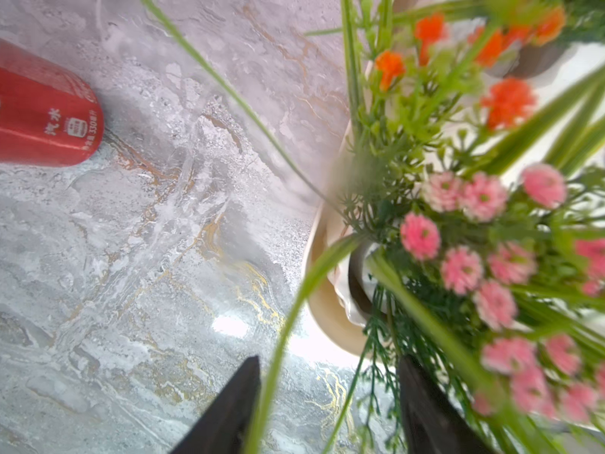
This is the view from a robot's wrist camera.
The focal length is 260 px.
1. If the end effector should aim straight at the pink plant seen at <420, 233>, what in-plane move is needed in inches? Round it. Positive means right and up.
[1, 2]
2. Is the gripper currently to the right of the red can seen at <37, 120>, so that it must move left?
Yes.
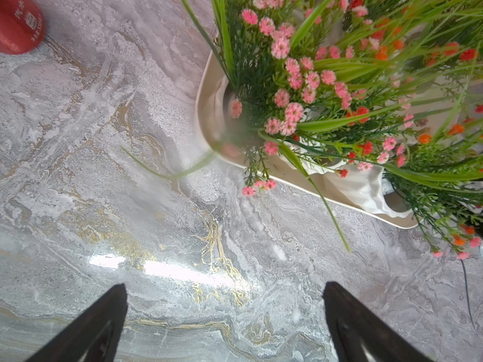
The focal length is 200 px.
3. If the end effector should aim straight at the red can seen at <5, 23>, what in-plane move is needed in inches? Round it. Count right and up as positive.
[-7, 5]
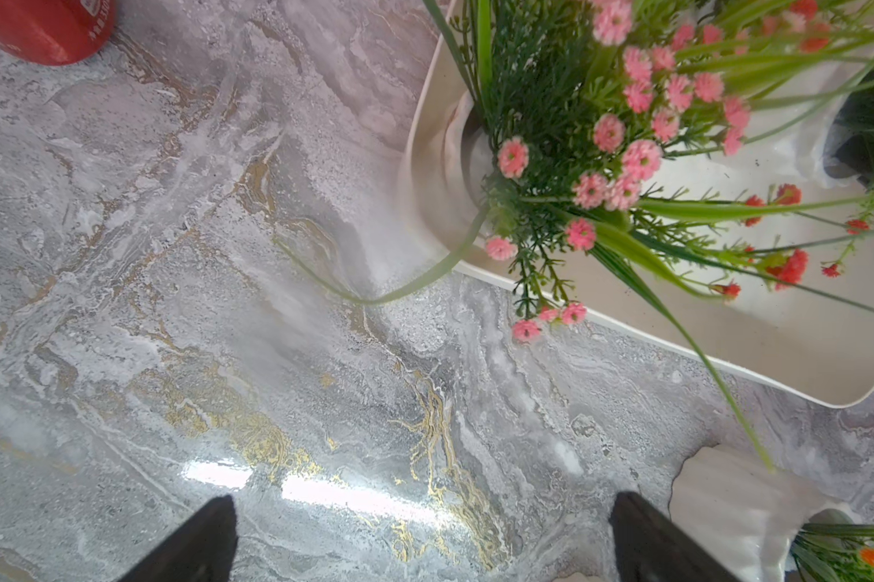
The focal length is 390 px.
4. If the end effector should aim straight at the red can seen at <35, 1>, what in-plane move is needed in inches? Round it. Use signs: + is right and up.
[-7, 5]
